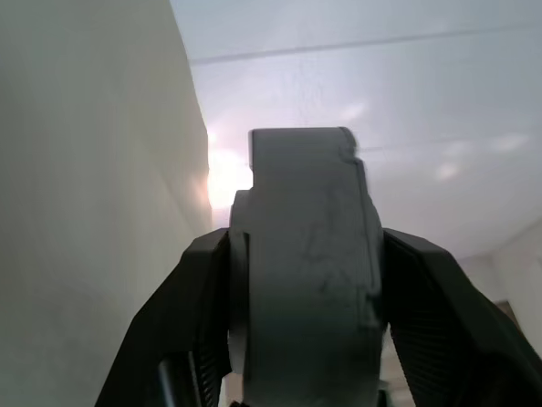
The distance between the lens and the point at (x=182, y=284) is 72 mm.
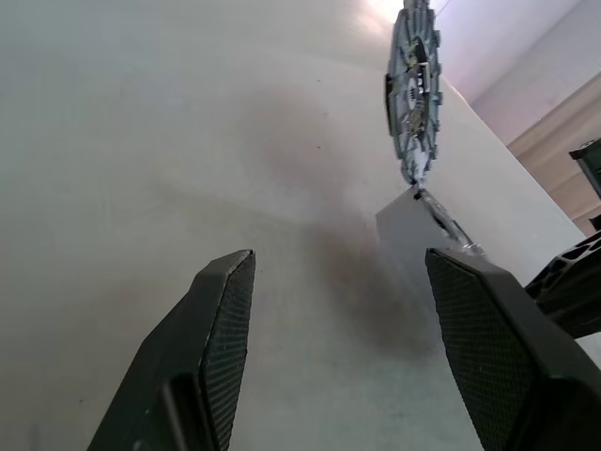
The distance between the lens and the point at (x=312, y=280) is 179 mm.
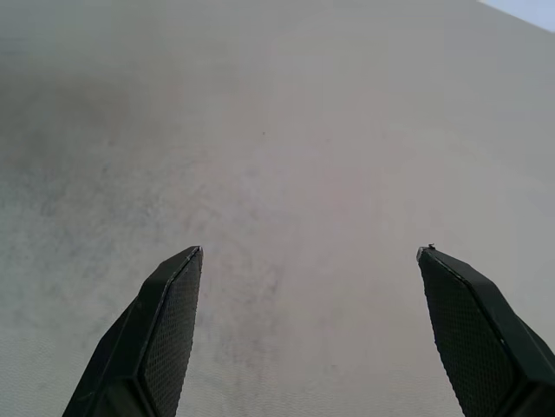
The distance between the lens and the point at (x=82, y=340) is 149 mm.
